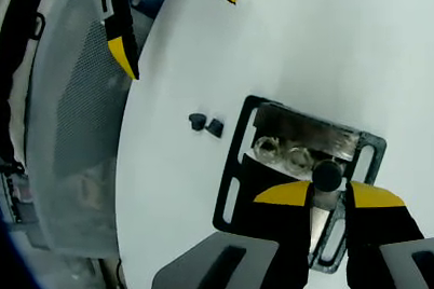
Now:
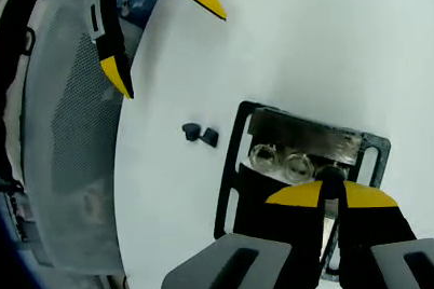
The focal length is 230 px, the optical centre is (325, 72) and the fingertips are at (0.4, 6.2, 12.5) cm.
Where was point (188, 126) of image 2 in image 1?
[194, 116]
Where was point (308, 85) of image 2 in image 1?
[311, 83]
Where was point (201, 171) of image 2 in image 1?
[204, 160]
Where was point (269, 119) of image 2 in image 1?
[273, 113]
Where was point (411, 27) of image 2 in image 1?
[413, 31]
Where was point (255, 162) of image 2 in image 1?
[258, 153]
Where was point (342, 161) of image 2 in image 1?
[340, 156]
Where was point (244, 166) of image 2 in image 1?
[248, 157]
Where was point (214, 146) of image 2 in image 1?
[218, 137]
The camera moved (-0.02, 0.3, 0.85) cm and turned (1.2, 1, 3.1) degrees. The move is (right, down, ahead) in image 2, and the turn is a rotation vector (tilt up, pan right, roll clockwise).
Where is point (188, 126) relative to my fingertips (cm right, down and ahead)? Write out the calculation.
Same point in image 1: (194, 116)
Lens distortion: too large to triangulate
Estimated depth ≈ 18.7 cm
Right of the camera ≈ -13.1 cm
Down from the camera ≈ 5.2 cm
From the fingertips = (right, down, depth) - fingertips = (-13.1, 5.2, 18.7) - (0.4, 6.2, 12.5) = (-13.5, -1.0, 6.2) cm
Between the fingers? no
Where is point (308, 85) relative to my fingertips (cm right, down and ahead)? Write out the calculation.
Same point in image 1: (311, 83)
Lens distortion: small
Corrected for the turn = (311, 83) rotated by (-1.2, -1, -3.1) degrees = (308, 89)
Parallax in y = 89 - 85 = 4 px, too small to triangulate
Estimated depth ≈ 20.1 cm
Right of the camera = (x - centre x) * depth / focal length = (308 - 325) * 20.1 / 230 = -1.5 cm
Down from the camera = (y - centre y) * depth / focal length = (85 - 72) * 20.1 / 230 = 1.1 cm
From the fingertips = (right, down, depth) - fingertips = (-1.5, 1.1, 20.1) - (0.4, 6.2, 12.5) = (-1.9, -5.1, 7.6) cm
Between the fingers? no
